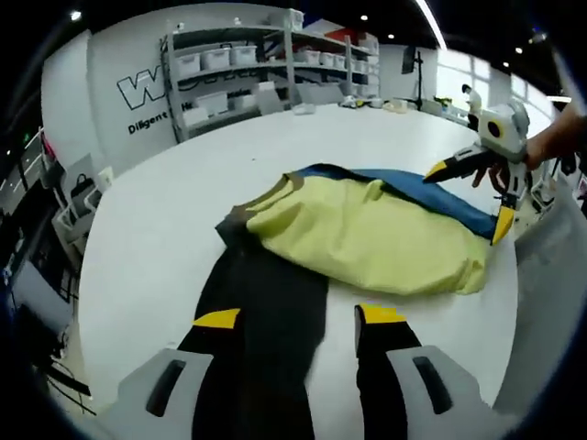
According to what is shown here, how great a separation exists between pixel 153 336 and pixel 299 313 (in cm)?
16.4

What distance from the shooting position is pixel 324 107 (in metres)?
1.204

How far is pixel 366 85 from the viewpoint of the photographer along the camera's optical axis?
3.489m

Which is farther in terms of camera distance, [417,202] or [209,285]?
[417,202]

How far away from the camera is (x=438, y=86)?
3.199 m

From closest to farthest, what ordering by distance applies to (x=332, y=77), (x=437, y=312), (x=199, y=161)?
(x=437, y=312) → (x=199, y=161) → (x=332, y=77)

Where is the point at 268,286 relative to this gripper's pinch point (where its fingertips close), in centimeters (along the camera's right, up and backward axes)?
(-2.6, -1.6, -6.2)

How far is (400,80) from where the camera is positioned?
344.5cm

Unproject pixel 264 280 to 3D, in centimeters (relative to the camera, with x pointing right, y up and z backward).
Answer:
(-3.3, -6.3, -19.1)

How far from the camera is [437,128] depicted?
0.831m

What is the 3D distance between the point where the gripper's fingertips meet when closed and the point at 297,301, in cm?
5.6

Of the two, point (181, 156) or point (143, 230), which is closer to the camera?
point (143, 230)

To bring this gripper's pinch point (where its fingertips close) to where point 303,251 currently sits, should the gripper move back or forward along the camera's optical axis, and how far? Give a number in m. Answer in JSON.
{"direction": "forward", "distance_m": 0.069}

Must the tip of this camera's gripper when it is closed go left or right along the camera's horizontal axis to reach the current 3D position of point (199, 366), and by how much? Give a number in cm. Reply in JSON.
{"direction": "left", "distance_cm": 3.3}

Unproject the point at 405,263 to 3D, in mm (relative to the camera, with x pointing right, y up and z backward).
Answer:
(108, -43, -169)

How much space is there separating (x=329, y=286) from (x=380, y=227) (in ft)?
0.327

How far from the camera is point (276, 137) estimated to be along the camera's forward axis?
616mm

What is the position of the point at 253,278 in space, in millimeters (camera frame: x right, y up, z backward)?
(-45, -60, -192)

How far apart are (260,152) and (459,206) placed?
0.485 metres

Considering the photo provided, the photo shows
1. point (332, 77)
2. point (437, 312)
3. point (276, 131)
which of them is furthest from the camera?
point (332, 77)

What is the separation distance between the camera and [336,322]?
0.520 ft

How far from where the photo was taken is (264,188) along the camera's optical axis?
0.348m

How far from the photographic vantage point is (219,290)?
172 millimetres

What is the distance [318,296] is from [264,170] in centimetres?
30.4

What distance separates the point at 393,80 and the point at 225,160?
5.289 m

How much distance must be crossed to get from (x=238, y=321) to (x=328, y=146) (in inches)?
20.08

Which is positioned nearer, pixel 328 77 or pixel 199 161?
pixel 199 161
